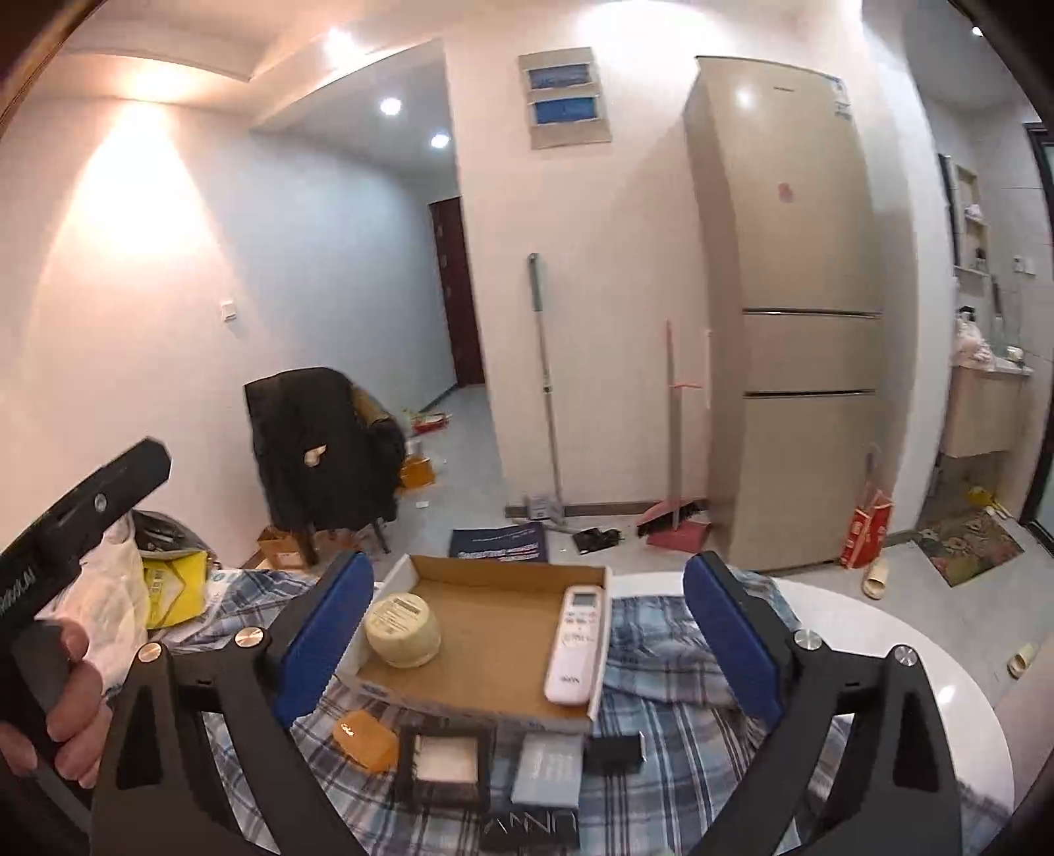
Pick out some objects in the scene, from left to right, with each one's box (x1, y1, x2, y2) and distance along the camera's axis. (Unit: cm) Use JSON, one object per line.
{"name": "black jacket", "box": [245, 367, 405, 531], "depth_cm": 138.7}
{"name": "cardboard box", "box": [258, 525, 361, 572], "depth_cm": 161.8}
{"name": "orange object", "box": [333, 710, 399, 774], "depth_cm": 24.0}
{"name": "cardboard box", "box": [336, 556, 611, 734], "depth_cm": 39.2}
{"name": "orange object", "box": [401, 455, 435, 489], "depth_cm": 234.0}
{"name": "light grey box", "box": [511, 732, 585, 808], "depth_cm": 21.7}
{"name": "white remote control", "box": [544, 585, 604, 705], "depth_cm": 30.1}
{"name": "small black box", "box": [584, 734, 644, 776], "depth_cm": 21.7}
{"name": "red dustpan", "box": [637, 321, 710, 554], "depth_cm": 149.3}
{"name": "beige refrigerator", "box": [685, 57, 885, 571], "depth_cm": 96.9}

